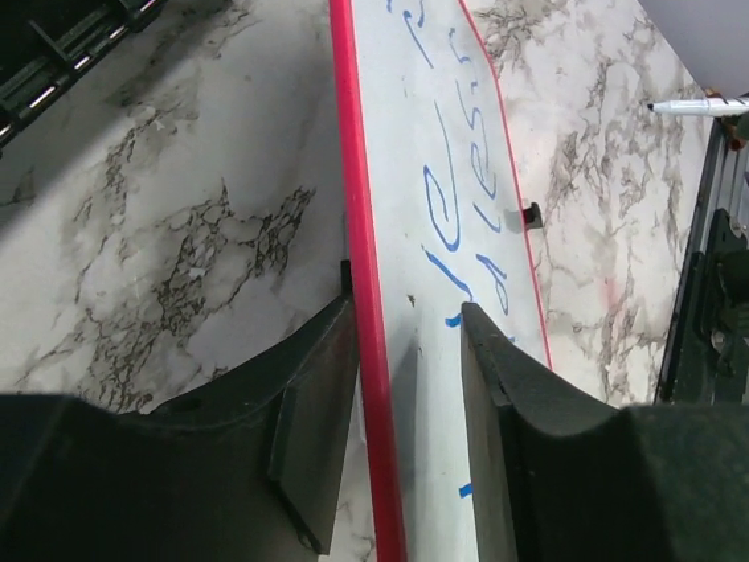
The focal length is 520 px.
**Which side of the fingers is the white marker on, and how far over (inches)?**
right by 6.4

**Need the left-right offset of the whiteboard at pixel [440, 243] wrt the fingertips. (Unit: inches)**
right by 0.4

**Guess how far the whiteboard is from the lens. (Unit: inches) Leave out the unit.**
7.9

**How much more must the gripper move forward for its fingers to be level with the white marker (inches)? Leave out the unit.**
6.2

